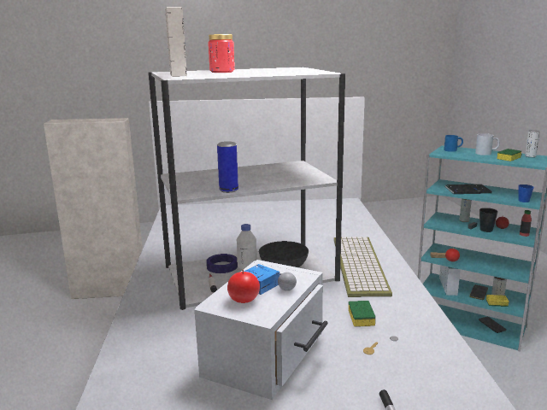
Would you say the bottle at (245, 248) lies more than 0.7 metres from where the camera is? Answer: yes
Guess how far pixel (461, 196) is from the lens. [metres] Answer: 2.64 metres
What's the z-distance of the sponge at (361, 313) from the camera? [metres] Answer: 1.37 metres
